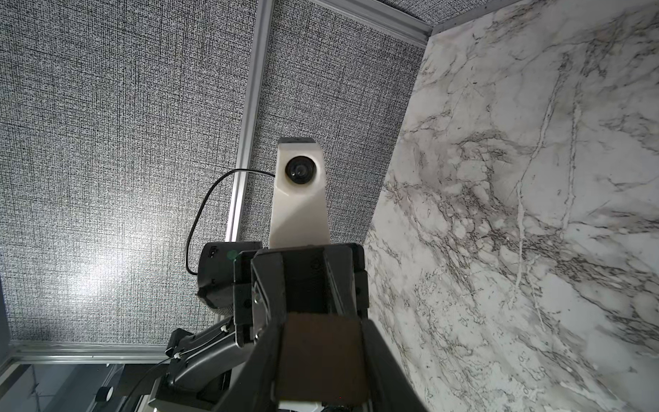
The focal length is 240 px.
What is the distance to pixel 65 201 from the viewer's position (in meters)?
0.574

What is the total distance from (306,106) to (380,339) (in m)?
0.626

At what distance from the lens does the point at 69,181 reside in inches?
22.04

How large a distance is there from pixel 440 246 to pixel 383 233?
0.664 feet

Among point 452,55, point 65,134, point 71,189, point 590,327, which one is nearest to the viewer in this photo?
point 590,327

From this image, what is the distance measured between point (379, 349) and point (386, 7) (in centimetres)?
70.1

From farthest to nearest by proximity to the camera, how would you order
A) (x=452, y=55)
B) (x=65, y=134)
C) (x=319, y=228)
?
(x=65, y=134) → (x=452, y=55) → (x=319, y=228)

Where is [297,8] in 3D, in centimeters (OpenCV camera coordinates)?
(-7.7, -43.7, 54.8)

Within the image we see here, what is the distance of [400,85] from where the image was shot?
66.8 cm

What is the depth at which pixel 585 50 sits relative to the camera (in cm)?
27.8

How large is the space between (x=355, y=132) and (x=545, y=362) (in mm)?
566

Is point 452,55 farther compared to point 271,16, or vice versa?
point 271,16

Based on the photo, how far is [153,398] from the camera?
0.332m

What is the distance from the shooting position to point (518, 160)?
33.6 cm

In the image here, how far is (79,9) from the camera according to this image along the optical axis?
456 mm

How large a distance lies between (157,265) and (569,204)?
88.2 cm

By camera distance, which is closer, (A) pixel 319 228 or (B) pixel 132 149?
(A) pixel 319 228

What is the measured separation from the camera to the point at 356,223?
788mm

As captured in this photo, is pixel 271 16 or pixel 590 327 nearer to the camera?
pixel 590 327

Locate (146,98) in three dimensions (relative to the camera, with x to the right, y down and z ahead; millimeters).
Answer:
(-425, -233, 538)

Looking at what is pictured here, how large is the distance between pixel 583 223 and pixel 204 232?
755 mm

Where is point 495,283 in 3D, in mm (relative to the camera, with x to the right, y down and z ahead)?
(231, 100, 345)

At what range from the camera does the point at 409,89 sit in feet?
2.224
